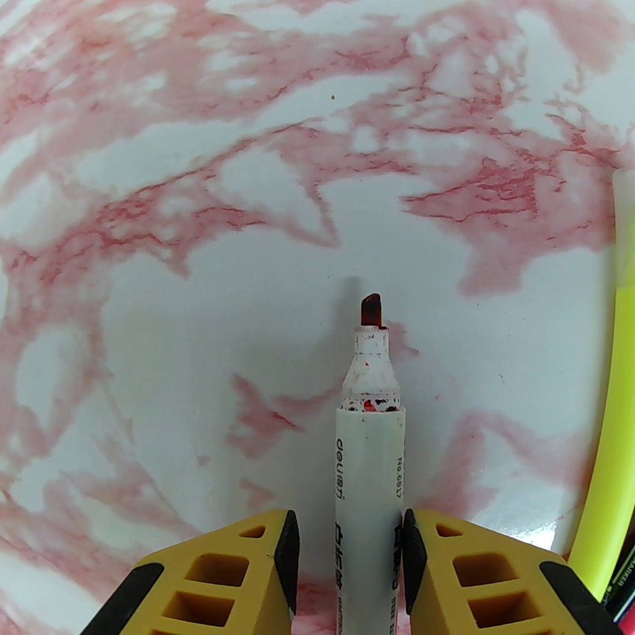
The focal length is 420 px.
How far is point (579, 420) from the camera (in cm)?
9.9
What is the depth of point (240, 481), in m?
0.099
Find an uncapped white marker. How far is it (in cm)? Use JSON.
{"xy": [369, 471], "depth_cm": 8.3}
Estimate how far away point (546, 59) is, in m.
0.106
